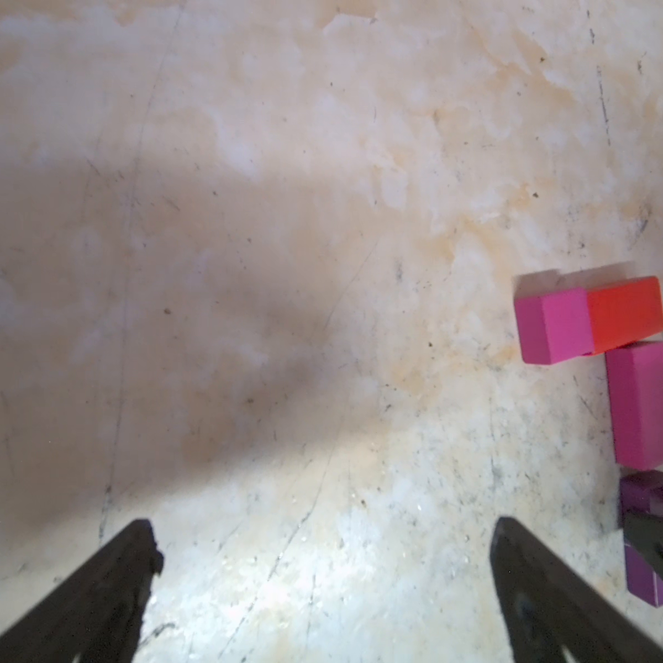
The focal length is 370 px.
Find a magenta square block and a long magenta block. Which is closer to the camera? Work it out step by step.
Magenta square block: at (554, 327), depth ~ 16.9 cm
Long magenta block: at (642, 405), depth ~ 19.2 cm
Depths: 16.9 < 19.2
Closer to the camera: magenta square block
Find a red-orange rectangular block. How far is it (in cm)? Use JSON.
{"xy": [626, 312], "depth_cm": 18.8}
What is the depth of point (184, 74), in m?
0.13
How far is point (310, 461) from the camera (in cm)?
14.0
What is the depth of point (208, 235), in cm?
12.9
